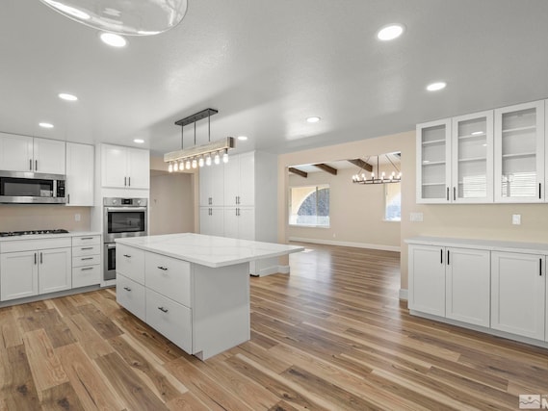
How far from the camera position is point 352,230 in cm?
938

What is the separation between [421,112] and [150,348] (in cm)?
364

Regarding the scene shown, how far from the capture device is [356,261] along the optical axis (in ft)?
22.7

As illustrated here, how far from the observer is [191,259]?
226cm

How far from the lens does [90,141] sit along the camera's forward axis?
14.8 ft

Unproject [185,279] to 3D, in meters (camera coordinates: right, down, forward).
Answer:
(-0.75, 0.62, 2.43)

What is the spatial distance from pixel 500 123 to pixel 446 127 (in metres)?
0.51

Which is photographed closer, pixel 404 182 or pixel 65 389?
pixel 65 389

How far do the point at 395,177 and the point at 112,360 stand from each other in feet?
22.7

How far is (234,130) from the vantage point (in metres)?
3.88

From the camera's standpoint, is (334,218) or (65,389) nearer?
(65,389)

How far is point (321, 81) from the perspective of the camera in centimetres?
240

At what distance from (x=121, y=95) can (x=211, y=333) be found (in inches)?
90.1

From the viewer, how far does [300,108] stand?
9.99 feet

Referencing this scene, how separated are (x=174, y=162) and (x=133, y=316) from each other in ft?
6.23

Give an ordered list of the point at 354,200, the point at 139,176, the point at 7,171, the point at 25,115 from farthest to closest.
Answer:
1. the point at 354,200
2. the point at 139,176
3. the point at 7,171
4. the point at 25,115

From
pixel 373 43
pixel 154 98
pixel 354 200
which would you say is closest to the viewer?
pixel 373 43

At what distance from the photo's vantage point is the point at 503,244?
305cm

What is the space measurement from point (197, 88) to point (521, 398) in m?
3.31

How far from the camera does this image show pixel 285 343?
2.76 m

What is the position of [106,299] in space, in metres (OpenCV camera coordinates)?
(-2.37, 1.33, 4.07)

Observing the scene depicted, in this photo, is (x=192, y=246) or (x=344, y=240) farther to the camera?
(x=344, y=240)

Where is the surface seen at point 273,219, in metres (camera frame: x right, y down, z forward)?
(-0.02, 0.28, 5.66)
